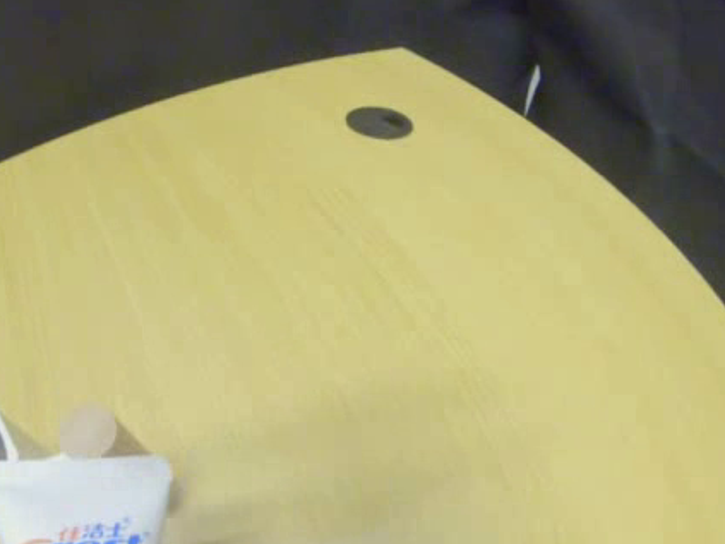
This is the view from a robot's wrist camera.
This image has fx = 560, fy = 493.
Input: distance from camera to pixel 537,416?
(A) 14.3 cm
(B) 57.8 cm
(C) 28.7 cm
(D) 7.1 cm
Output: (C) 28.7 cm
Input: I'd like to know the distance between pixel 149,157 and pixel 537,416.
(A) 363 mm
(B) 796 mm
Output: (A) 363 mm
